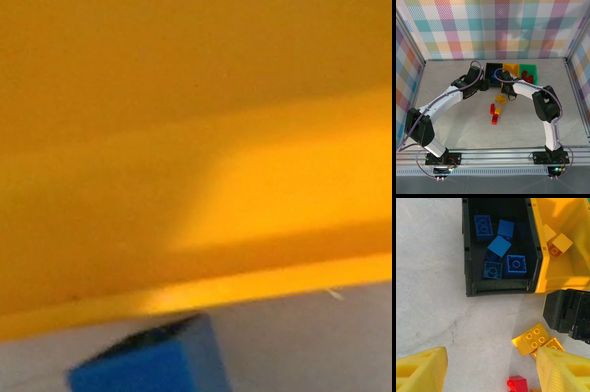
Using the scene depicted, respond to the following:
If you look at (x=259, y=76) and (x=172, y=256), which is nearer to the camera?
(x=172, y=256)

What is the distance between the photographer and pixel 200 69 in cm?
10.8

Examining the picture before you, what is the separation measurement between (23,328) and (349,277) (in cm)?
4.0

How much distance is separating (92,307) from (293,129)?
1.29 inches

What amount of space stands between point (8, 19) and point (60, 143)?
0.024 m

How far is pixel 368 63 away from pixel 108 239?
0.058 metres

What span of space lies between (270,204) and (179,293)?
0.017 meters

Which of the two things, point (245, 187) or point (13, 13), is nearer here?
point (245, 187)

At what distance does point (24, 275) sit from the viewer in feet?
0.239

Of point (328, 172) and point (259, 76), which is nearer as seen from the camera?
point (328, 172)

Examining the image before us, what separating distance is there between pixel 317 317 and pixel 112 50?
58 millimetres

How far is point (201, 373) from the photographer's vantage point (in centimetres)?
8.2

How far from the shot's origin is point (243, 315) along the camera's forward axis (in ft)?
0.357

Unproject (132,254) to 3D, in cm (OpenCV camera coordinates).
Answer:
(-0.7, 0.7, 7.2)

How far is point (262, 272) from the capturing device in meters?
0.074

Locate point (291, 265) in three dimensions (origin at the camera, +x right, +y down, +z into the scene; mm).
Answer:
(11, 8, 74)

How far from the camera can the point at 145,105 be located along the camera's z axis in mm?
108

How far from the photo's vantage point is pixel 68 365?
113 millimetres

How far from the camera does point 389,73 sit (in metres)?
0.104

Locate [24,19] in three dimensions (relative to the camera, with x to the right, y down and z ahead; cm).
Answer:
(-3.0, -3.0, 11.2)

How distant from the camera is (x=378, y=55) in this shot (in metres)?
0.105
